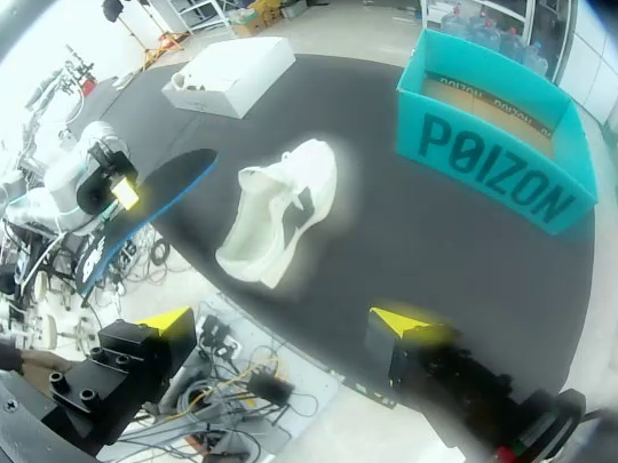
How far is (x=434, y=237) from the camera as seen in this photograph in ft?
1.221

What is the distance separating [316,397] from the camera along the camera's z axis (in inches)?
34.64

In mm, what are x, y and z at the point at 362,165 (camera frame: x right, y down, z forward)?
(105, -127, 449)

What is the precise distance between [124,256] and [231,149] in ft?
5.381

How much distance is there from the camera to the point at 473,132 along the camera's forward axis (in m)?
0.277

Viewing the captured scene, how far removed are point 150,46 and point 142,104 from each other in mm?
4083

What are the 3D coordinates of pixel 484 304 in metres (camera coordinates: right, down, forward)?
(0.297, 0.122, 0.311)

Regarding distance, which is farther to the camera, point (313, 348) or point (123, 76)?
point (123, 76)

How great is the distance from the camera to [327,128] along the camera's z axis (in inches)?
19.64

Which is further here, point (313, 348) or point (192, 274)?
point (192, 274)

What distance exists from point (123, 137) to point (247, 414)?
136.4cm

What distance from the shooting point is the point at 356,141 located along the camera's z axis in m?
0.470

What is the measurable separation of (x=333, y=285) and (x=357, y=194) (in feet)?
0.546

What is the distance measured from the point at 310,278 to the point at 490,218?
1.151 feet

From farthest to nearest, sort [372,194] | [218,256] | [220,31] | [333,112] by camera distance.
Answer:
1. [220,31]
2. [333,112]
3. [372,194]
4. [218,256]

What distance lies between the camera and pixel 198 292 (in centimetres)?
128.5

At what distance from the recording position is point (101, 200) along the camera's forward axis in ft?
0.899

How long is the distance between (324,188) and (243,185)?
0.142m

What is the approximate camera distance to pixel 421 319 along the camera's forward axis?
33.5 centimetres

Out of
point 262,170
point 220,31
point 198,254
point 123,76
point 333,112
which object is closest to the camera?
point 262,170

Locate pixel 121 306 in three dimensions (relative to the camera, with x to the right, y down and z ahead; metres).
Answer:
(-1.431, 0.610, 1.397)

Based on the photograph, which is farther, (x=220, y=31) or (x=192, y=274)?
(x=220, y=31)

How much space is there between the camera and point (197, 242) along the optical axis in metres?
0.479
